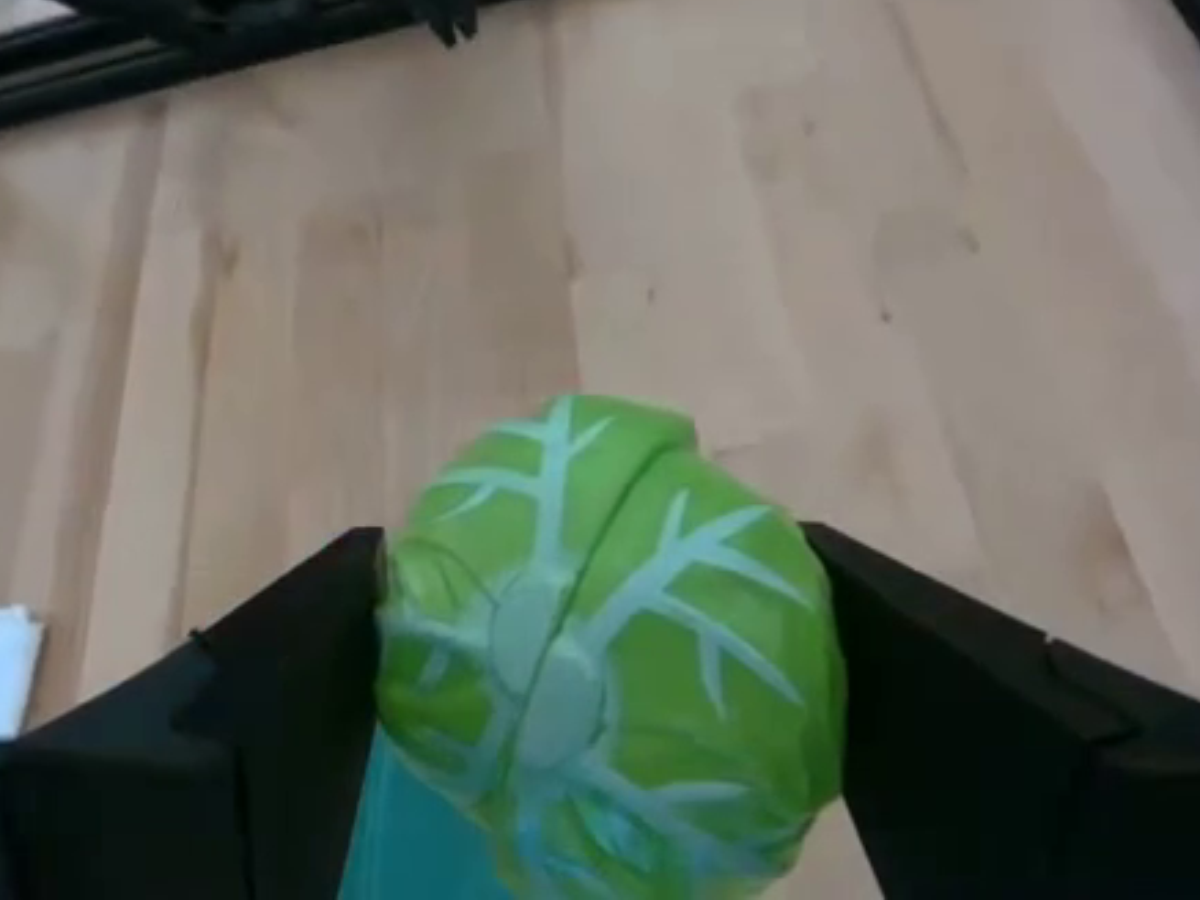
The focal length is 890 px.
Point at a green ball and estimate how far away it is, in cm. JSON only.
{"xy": [610, 684], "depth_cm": 7.6}
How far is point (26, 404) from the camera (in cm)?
46.8
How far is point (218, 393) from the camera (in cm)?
44.2
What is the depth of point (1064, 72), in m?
0.411
